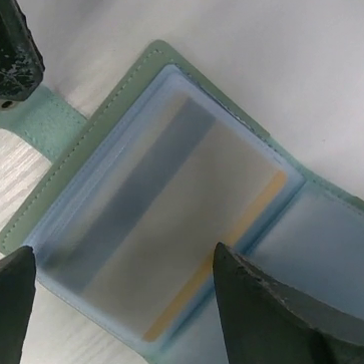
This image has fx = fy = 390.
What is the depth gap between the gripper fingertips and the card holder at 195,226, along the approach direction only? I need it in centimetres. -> 0.7
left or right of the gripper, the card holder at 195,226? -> right
